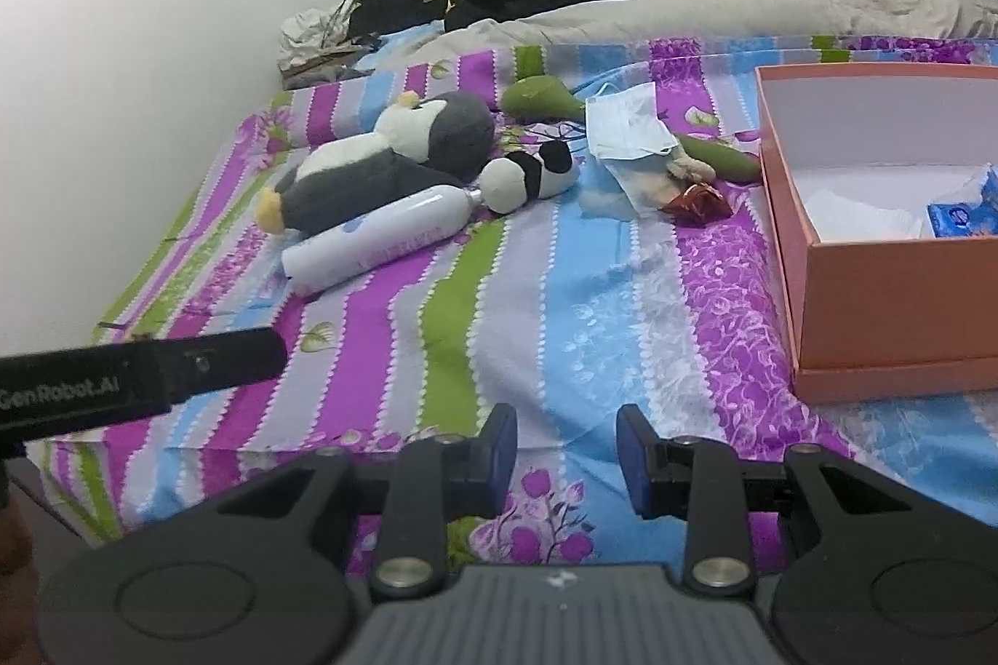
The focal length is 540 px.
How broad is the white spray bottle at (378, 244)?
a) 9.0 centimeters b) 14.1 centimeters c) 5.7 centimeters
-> c
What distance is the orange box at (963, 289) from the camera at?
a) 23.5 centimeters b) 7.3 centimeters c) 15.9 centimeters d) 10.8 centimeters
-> a
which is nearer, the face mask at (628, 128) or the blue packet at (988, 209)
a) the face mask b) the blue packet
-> b
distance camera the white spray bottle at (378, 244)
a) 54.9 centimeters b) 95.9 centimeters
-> a
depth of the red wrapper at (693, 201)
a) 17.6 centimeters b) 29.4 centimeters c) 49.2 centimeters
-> c
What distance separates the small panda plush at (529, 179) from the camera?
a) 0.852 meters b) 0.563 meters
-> b
